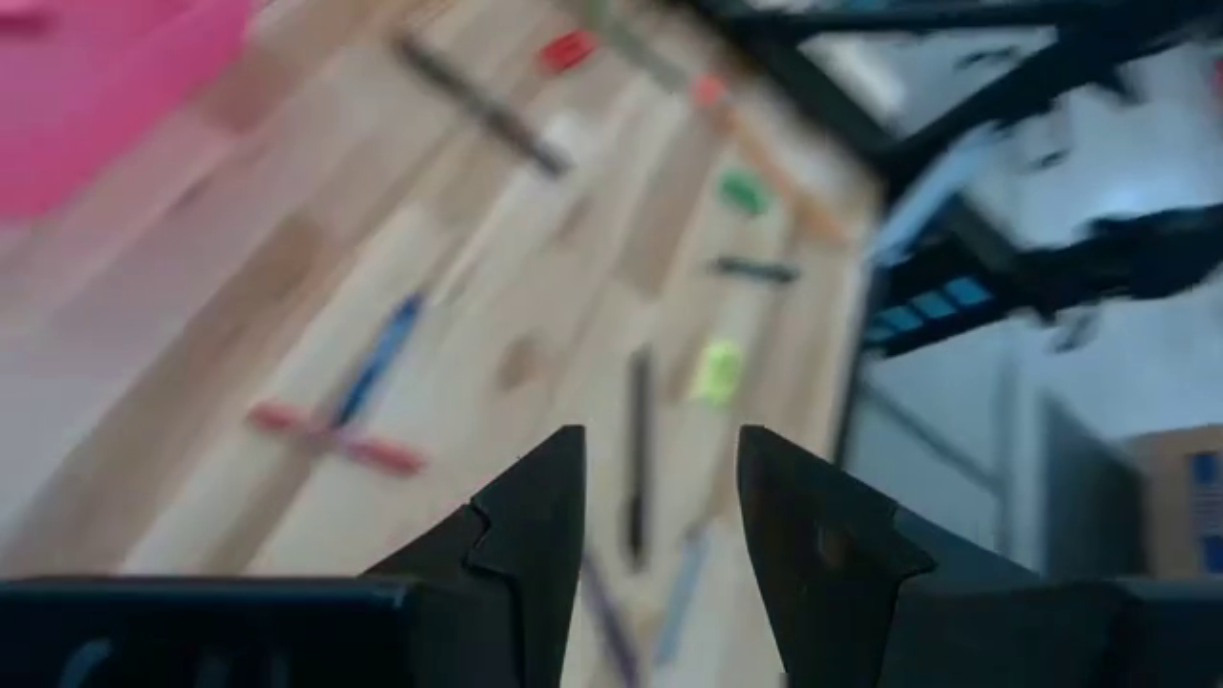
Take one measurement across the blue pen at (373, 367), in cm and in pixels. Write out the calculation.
Real size ≈ 8.9 cm
Opposite edges: (336, 427), (419, 294)
Size in the image = sqrt((419 - 336)^2 + (427 - 294)^2) = 157 px
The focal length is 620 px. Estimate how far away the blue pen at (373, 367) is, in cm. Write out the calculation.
Distance from the camera = focal length * real size / size in the image = 620 * 8.9 / 157 = 35.1 cm
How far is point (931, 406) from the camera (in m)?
1.961
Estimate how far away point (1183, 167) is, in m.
3.301
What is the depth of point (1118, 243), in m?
0.637
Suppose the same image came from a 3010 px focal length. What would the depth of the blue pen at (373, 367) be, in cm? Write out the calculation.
Distance from the camera = focal length * real size / size in the image = 3010 * 8.9 / 157 = 170.6 cm
